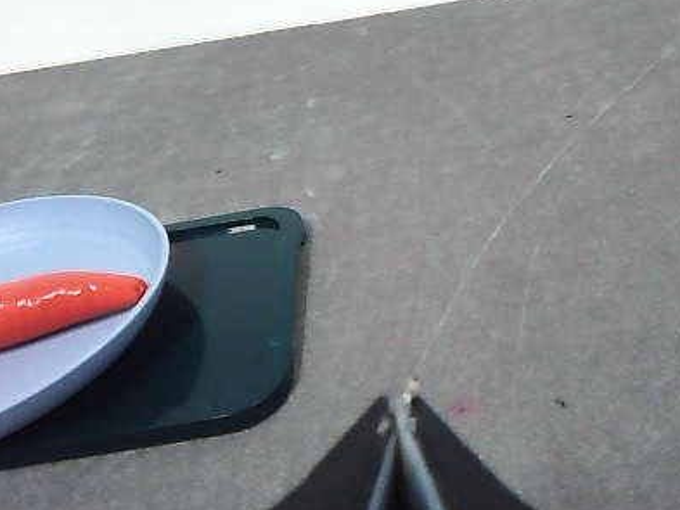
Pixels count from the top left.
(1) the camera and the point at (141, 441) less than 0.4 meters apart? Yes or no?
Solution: Yes
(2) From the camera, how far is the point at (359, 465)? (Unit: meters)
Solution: Approximately 0.10 meters
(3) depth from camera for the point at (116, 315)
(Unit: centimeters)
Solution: Approximately 37 centimeters
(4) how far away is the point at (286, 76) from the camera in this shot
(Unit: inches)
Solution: Approximately 25 inches
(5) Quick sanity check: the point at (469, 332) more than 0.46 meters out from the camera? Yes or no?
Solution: No
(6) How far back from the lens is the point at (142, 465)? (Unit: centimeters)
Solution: Approximately 30 centimeters
